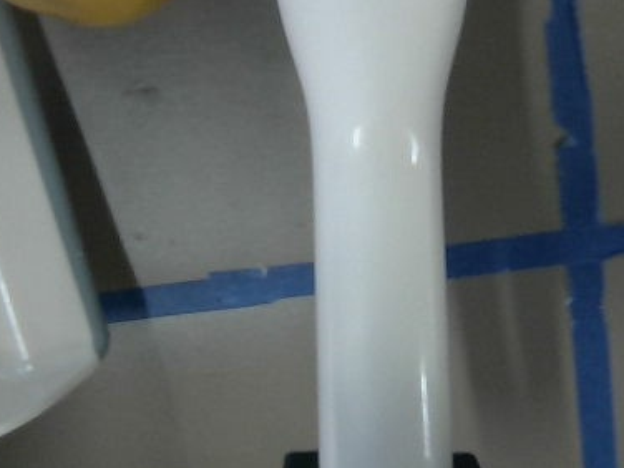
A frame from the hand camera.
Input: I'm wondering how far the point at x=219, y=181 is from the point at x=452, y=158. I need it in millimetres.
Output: Roughly 63 millimetres in a straight line.
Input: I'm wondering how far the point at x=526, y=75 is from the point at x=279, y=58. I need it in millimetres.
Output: Roughly 64 millimetres in a straight line.
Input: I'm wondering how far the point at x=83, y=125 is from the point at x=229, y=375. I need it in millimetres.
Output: Roughly 83 millimetres in a straight line.
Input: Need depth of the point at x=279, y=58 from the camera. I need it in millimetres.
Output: Estimated at 198 millimetres.
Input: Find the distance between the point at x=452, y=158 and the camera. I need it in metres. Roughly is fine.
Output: The depth is 0.20 metres.
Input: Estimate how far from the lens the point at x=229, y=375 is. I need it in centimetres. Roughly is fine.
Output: It's roughly 23 centimetres from the lens.
